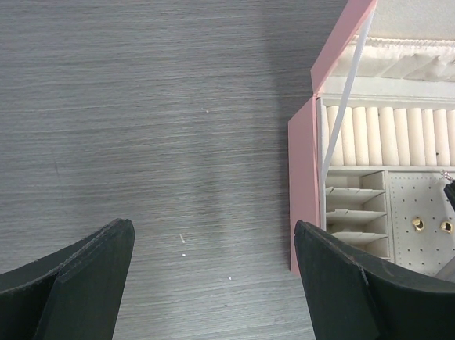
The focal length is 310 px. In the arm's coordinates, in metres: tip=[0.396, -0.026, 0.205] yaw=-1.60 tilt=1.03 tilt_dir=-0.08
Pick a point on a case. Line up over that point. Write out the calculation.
Case: at (390, 70)
Spot straight below the gripper: (201, 231)
Error right in the image ~ 0.165 m
Error up in the image ~ 0.141 m
Image right, in the arm's axes = (cos(yaw), sin(yaw)) = (cos(-1.60), sin(-1.60)) = (-0.029, -1.000)
Image up, in the arm's axes = (-sin(yaw), cos(yaw)) = (1.000, -0.029)
Move = error right * image right + error up * image up = 0.165 * (-0.029, -1.000) + 0.141 * (1.000, -0.029) = (0.136, -0.169) m
Goal = tip + move = (0.396, -0.026) + (0.136, -0.169) = (0.532, -0.195) m
Length of the move = sqrt(0.136**2 + (-0.169)**2) = 0.217 m
Lined up to begin with (within 0.02 m)? 0.217 >= 0.02, so no
